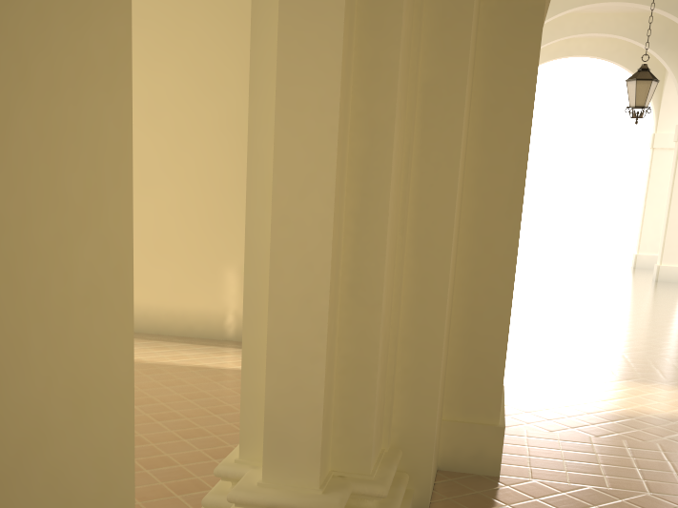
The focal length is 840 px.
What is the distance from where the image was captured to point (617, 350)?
12586mm

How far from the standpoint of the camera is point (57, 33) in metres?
0.50

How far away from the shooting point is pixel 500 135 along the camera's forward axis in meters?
6.52

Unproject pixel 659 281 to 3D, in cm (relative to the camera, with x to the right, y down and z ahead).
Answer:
(849, 79, 2297)

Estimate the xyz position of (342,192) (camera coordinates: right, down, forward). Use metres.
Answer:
(0.02, -0.34, 4.87)

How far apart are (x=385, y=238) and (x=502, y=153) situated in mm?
1940

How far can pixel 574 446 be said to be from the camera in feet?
25.0

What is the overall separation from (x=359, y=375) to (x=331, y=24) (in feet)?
6.43

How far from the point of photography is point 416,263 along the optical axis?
5.70 meters

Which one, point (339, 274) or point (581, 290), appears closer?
point (339, 274)

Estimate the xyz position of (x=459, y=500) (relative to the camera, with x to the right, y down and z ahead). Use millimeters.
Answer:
(900, 1820, 6060)

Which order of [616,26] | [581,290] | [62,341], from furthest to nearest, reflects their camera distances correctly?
1. [616,26]
2. [581,290]
3. [62,341]

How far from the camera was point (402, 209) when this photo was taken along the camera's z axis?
548 centimetres

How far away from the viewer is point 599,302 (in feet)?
59.1

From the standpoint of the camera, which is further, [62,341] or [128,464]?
[128,464]

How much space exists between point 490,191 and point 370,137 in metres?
1.90

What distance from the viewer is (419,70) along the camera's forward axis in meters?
5.58

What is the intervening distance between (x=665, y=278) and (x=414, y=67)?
765 inches

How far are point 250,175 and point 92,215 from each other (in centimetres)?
455

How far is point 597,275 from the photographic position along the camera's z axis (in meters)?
23.7

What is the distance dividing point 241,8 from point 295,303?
7547 millimetres

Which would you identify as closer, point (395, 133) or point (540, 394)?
point (395, 133)

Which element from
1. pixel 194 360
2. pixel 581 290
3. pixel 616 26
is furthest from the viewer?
pixel 616 26
